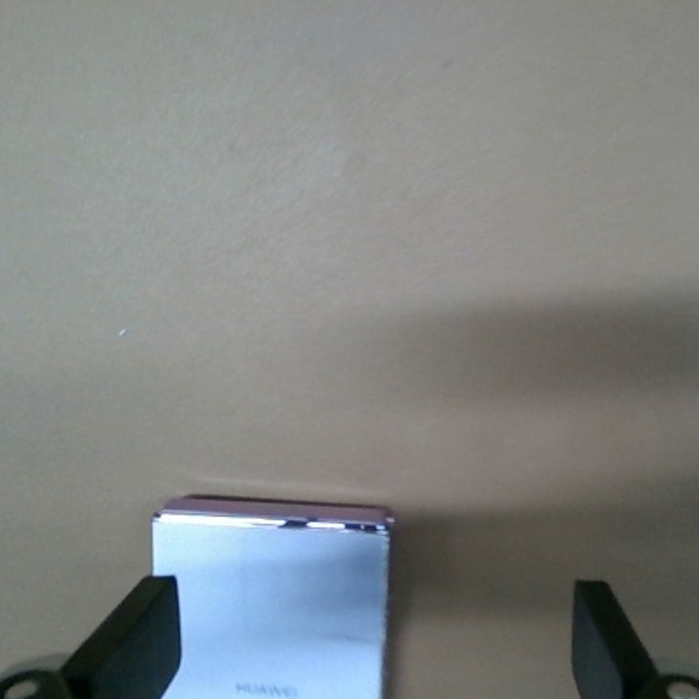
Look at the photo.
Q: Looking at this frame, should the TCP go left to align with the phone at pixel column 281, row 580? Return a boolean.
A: True
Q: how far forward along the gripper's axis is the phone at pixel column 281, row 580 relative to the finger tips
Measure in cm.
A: Roughly 3.9 cm ahead of the tips.
